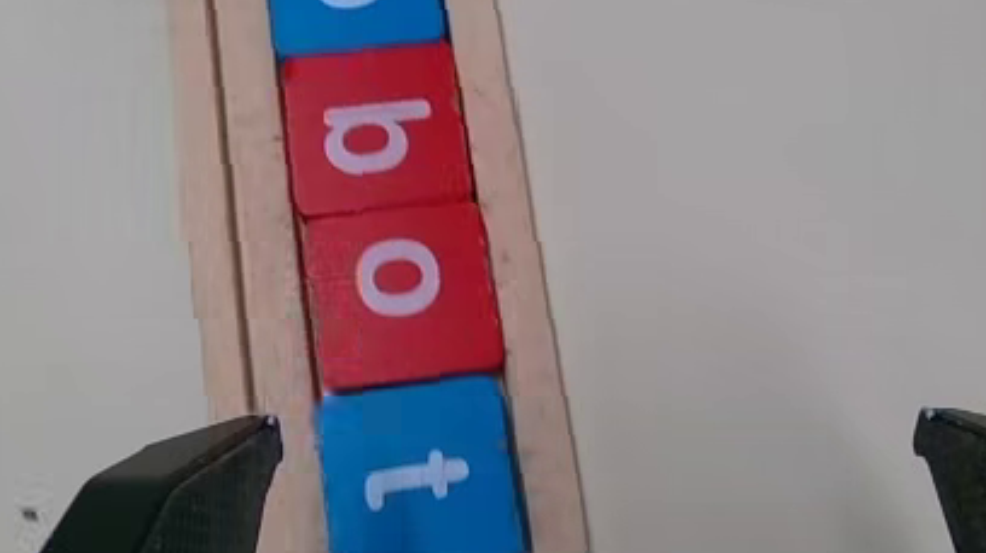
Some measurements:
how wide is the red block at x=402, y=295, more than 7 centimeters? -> no
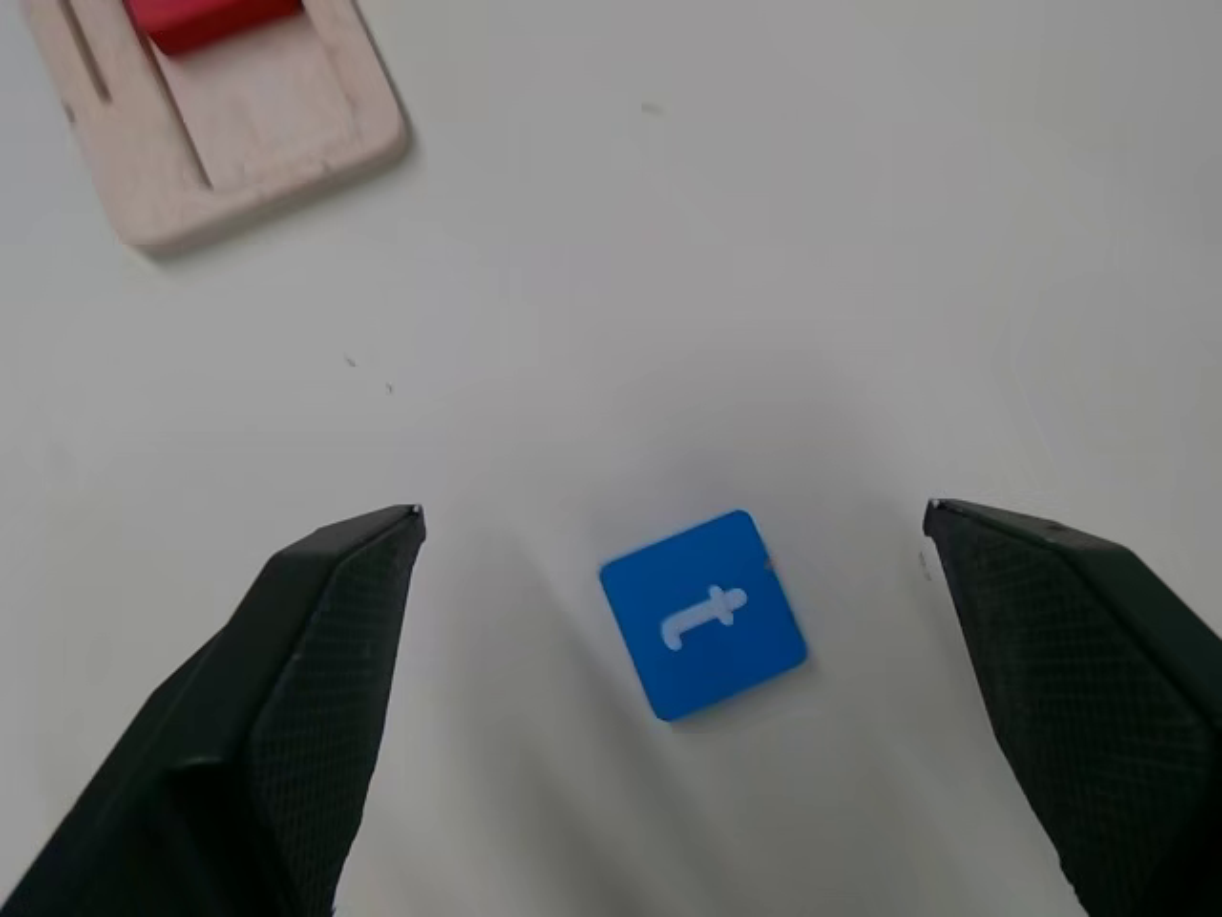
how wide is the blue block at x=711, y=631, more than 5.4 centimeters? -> no
